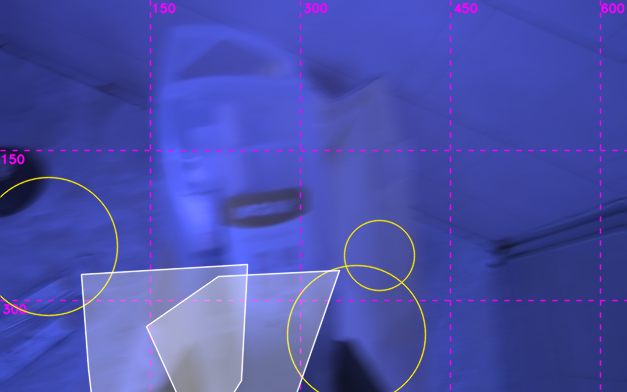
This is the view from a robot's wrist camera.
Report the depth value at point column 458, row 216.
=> 0.626 m.
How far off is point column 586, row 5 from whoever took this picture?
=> 0.316 m.
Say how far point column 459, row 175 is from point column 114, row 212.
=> 0.604 m.
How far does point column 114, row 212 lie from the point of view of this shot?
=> 0.411 m.
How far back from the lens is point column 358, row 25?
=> 0.360 m.
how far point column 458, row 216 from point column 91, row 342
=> 0.686 m.
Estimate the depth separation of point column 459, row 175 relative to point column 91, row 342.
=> 0.204 m.
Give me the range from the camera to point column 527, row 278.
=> 0.612 m.
